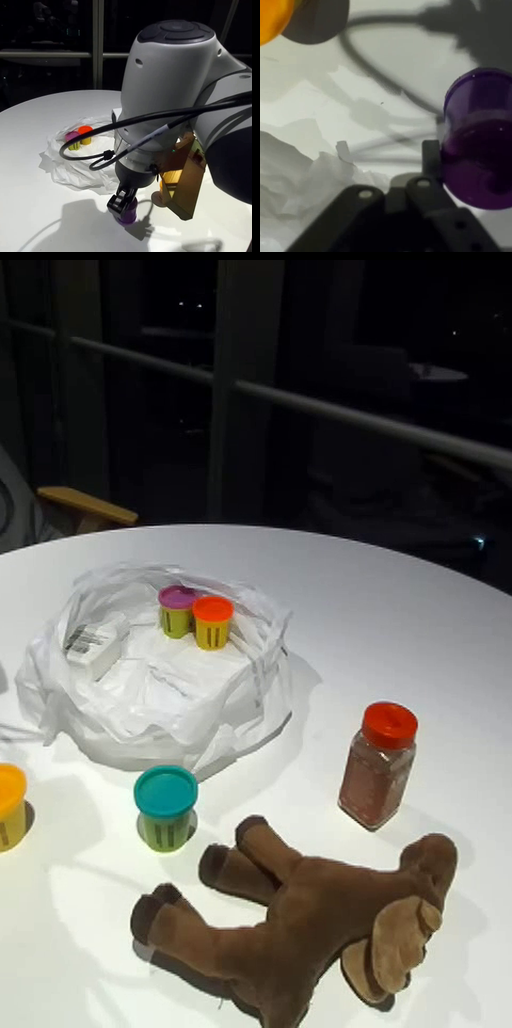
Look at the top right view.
Operator: How far is the purple cup at (491, 125) away from the point at (370, 45)?
[a] 10.5 cm
[b] 4.8 cm
[c] 7.1 cm
[d] 3.2 cm
Robot: [a] 10.5 cm
Operator: Can you tell how far the purple cup at (491, 125) is from the camera?
[a] 9.7 cm
[b] 14.1 cm
Robot: [b] 14.1 cm
Operator: The point at (370, 45) — depth?
[a] 40.9 cm
[b] 6.4 cm
[c] 22.1 cm
[d] 11.9 cm
Robot: [c] 22.1 cm
Operator: Depth estimate for the point at (326, 238), please.
[a] 14.3 cm
[b] 10.0 cm
Robot: [b] 10.0 cm
Operator: Is the point at (485, 223) farther from the camera than the point at (389, 45), or is it the other way around?
[a] the point at (485, 223)
[b] the point at (389, 45)
Robot: [a] the point at (485, 223)
Operator: Along the viewing direction, how far away is the point at (336, 179)?
[a] 26.0 cm
[b] 13.6 cm
Robot: [a] 26.0 cm
Operator: So how far away from us is the point at (444, 45) in this picture?
[a] 11.7 cm
[b] 21.2 cm
Robot: [b] 21.2 cm
